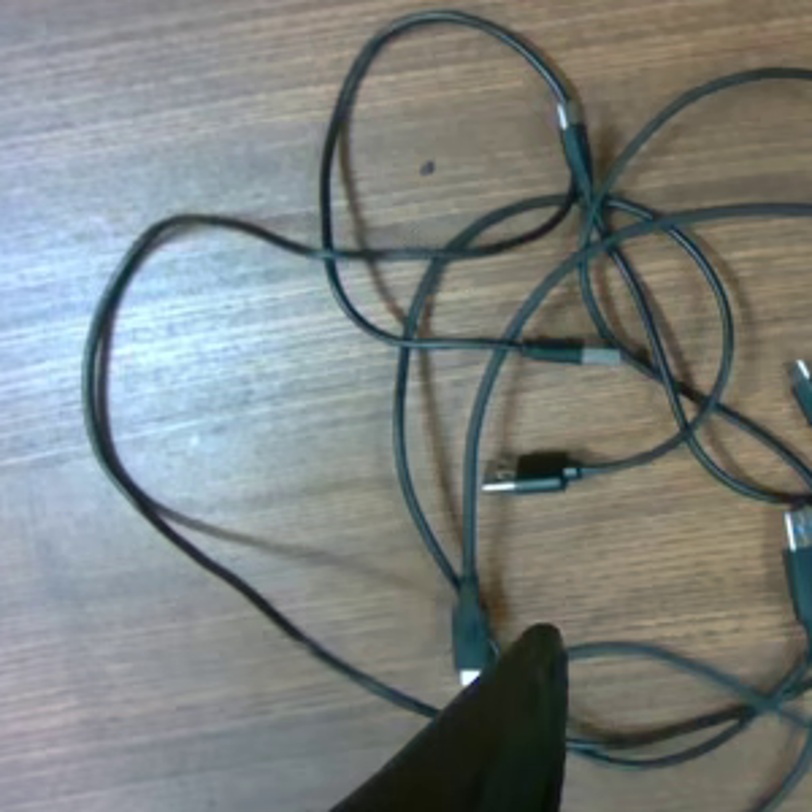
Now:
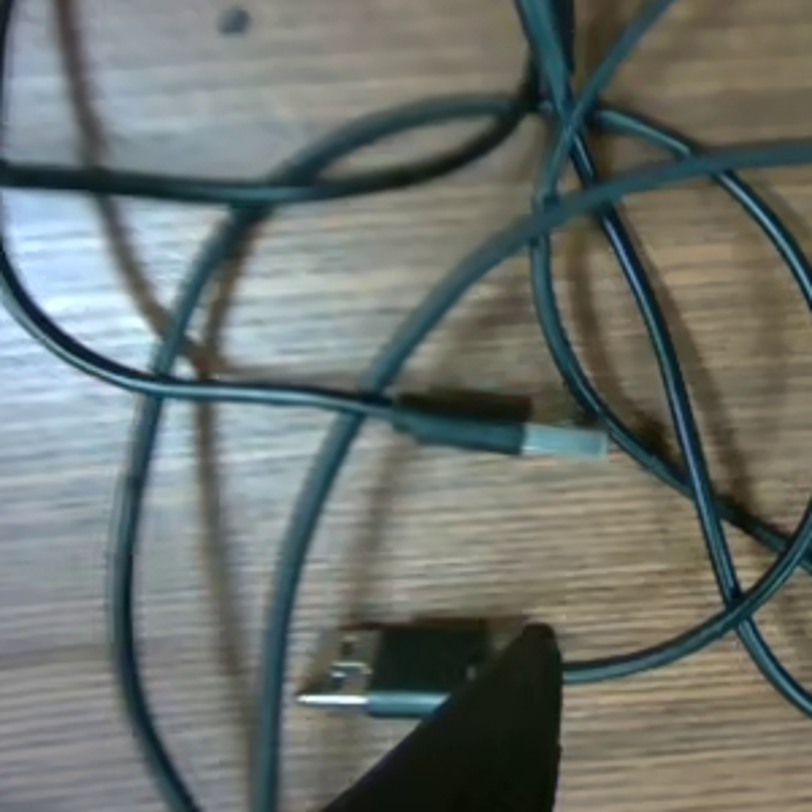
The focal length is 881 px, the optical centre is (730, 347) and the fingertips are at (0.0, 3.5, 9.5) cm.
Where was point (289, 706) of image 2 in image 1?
[478, 494]
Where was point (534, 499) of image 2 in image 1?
[586, 390]
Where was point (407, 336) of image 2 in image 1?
[523, 313]
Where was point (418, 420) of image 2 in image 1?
[533, 350]
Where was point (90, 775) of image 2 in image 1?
[376, 540]
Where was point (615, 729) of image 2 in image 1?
[633, 502]
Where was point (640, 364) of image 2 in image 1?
[633, 321]
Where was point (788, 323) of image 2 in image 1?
[705, 296]
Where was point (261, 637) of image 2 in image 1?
[460, 467]
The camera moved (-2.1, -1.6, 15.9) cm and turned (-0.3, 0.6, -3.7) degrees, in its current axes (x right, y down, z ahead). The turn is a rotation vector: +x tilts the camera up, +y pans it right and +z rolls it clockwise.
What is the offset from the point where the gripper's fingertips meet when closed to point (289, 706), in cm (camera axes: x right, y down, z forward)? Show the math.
In image 1: (478, 494)
Lens distortion: small
Without the rotation = (478, 494) rotated by (0.3, -0.6, 3.7) degrees = (459, 473)
Disparity in y = 473 - 706 = -233 px
Pixels from centre = 473 - 347 = 126 px
Depth = (focal length * move down - pixels from centre * move ahead) / disparity = (881 * (-1.6) - 126 * 15.9) / (-233) = (-1409.6 - 2003.4) / (-233) = -3413 / (-233) = 14.6 cm
Right of the camera = (x - centre x) * depth / focal length = (289 - 730) * 14.6 / 881 = -7.3 cm
Down from the camera = (y - centre y) * depth / focal length = (706 - 347) * 14.6 / 881 = 5.9 cm
From the fingertips = (right, down, depth) - fingertips = (-7.3, 5.9, 14.6) - (0.0, 3.5, 9.5) = (-7.3, 2.4, 5.1) cm
Between the fingers? no
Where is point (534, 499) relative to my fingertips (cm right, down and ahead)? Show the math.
In image 1: (586, 390)
Lens distortion: small
Without the rotation = (586, 390) rotated by (0.3, -0.6, 3.7) degrees = (574, 376)
Disparity in y = 376 - 499 = -123 px
Pixels from centre = 376 - 347 = 29 px
Depth = (focal length * move down - pixels from centre * move ahead) / disparity = (881 * (-1.6) - 29 * 15.9) / (-123) = (-1409.6 - 461.1) / (-123) = -1870.7 / (-123) = 15.2 cm
Right of the camera = (x - centre x) * depth / focal length = (534 - 730) * 15.2 / 881 = -3.4 cm
Down from the camera = (y - centre y) * depth / focal length = (499 - 347) * 15.2 / 881 = 2.6 cm
From the fingertips = (right, down, depth) - fingertips = (-3.4, 2.6, 15.2) - (0.0, 3.5, 9.5) = (-3.4, -0.9, 5.7) cm
Between the fingers? no
